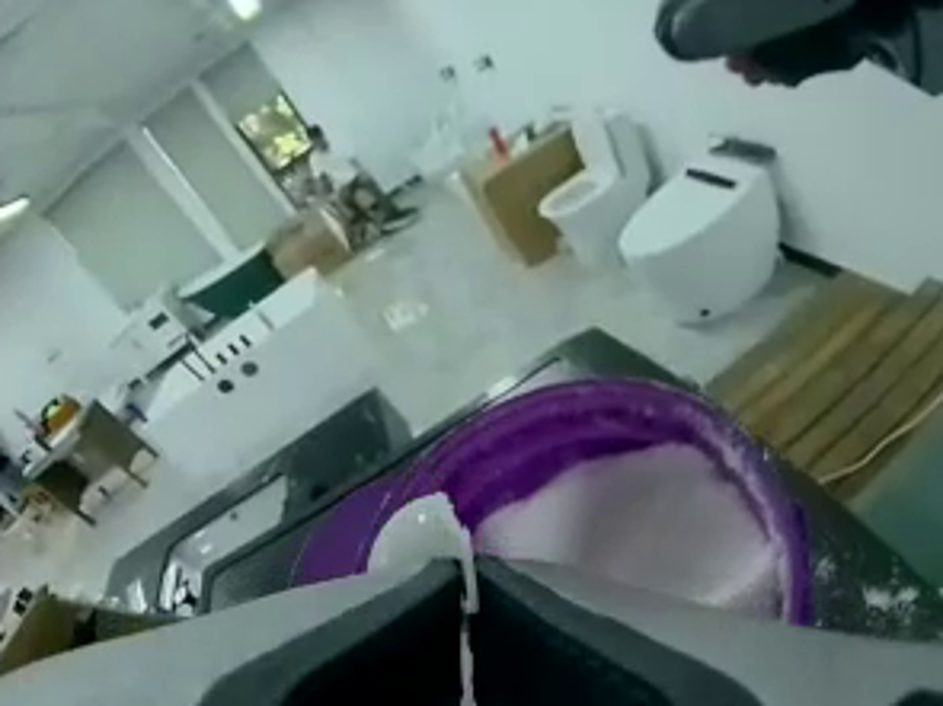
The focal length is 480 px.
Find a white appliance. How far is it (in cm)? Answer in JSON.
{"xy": [592, 209], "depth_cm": 232.8}
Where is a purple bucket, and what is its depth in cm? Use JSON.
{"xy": [500, 464], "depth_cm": 23.5}
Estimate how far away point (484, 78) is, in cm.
366.1
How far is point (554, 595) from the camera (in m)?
0.084
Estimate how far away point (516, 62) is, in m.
3.043
